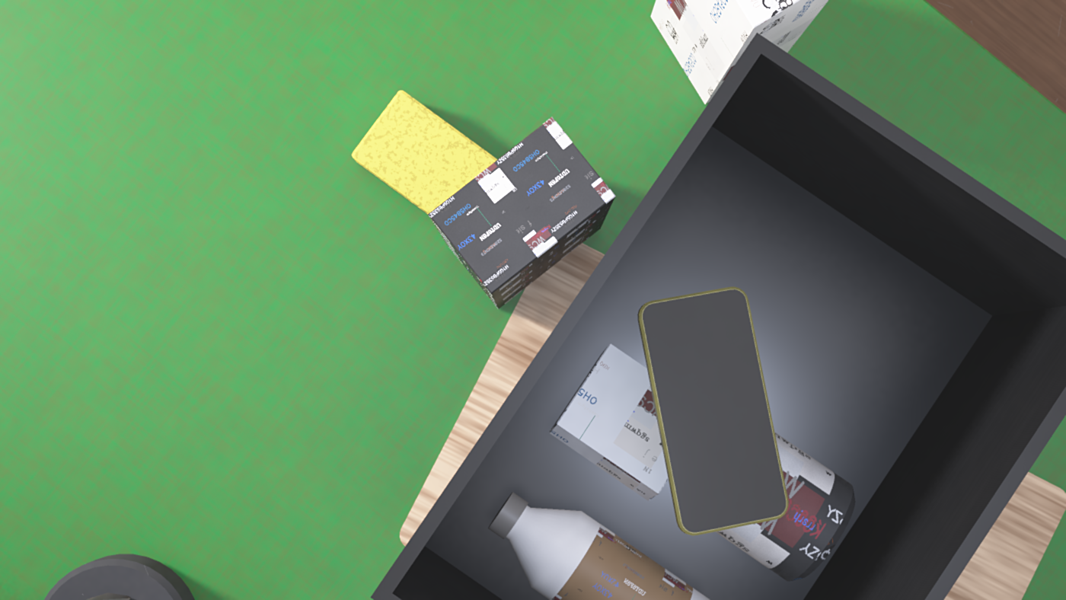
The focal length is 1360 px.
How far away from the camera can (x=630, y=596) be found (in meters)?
0.90

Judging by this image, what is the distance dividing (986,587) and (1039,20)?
3.502 feet

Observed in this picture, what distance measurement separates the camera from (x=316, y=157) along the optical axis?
0.98 m

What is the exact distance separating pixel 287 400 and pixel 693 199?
1.061ft

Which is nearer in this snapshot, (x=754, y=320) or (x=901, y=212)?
(x=901, y=212)

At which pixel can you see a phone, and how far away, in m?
(713, 410), 0.879 m

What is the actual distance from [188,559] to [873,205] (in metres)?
0.53

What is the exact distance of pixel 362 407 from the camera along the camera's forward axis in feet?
3.19

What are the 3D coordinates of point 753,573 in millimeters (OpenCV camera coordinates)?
(156, 193, 962)

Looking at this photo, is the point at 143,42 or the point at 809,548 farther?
the point at 143,42

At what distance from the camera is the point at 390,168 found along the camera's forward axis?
3.123 feet

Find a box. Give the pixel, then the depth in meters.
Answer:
[524,212], 0.803 meters

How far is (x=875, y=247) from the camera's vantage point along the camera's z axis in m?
0.98

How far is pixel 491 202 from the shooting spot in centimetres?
80.3

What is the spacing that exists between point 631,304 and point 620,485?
0.13 meters

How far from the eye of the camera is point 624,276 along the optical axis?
97.4 centimetres

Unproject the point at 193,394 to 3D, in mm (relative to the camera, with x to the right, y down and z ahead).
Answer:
(-242, 68, 972)

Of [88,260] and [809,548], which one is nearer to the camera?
[809,548]

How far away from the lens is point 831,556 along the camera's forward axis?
0.96 m
